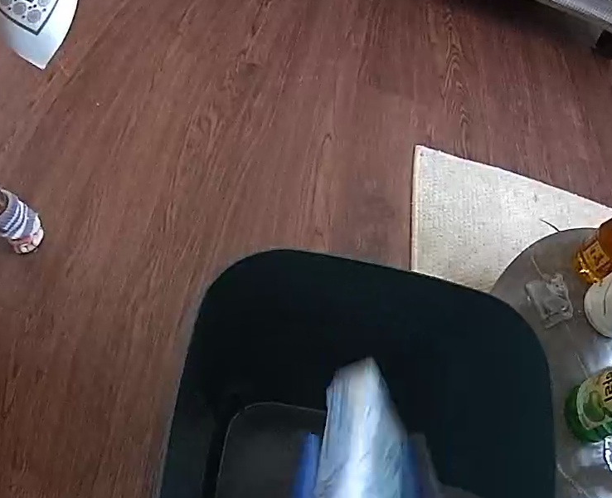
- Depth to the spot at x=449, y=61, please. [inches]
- 36 inches
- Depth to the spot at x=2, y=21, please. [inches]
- 12 inches
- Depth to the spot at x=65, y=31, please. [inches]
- 13 inches
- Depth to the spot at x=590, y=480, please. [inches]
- 16 inches
